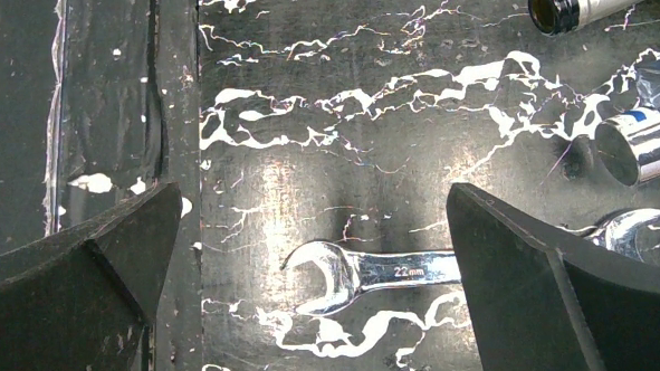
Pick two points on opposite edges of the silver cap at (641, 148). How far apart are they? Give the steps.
Real size ≈ 3.2 cm
Edge pixels: (628, 111), (652, 177)
Size in pixels = √((652 − 628)² + (177 − 111)²) = 70 px
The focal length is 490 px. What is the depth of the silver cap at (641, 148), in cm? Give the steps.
Distance = focal length × real size / size in pixels = 490 × 3.2 / 70 = 22.4 cm
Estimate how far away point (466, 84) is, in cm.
29.7
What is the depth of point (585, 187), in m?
0.278
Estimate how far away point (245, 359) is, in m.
0.290
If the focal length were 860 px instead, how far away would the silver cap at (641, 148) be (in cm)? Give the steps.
Distance = focal length × real size / size in pixels = 860 × 3.2 / 70 = 39.3 cm
